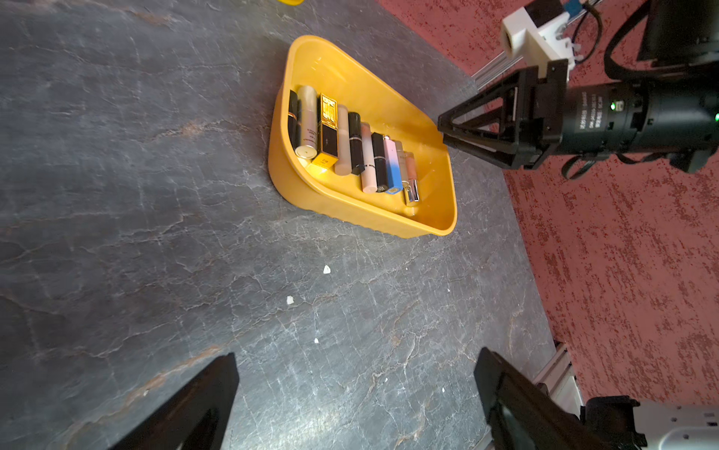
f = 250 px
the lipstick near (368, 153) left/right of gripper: right
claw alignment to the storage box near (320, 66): left: 4 centimetres / up: 11 centimetres
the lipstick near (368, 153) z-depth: 32 centimetres
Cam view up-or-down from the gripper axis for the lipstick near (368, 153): up
